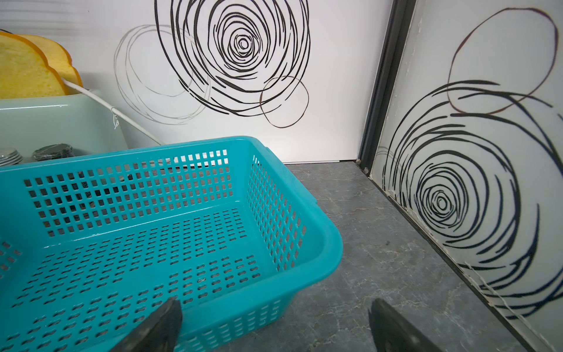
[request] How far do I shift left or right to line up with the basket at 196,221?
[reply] In the left-right direction, the basket at 196,221 is displaced from the claw by 12.7 cm left.
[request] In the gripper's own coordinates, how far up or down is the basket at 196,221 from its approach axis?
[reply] The up/down offset of the basket at 196,221 from the tool axis, in the gripper frame, is 11.3 cm down.
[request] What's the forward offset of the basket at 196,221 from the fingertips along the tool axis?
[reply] In the pointing direction, the distance still to close between the jaws and the basket at 196,221 is 18.4 cm.
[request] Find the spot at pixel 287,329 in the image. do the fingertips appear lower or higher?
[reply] The fingertips are higher in the image.
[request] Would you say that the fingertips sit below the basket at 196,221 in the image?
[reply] Yes.
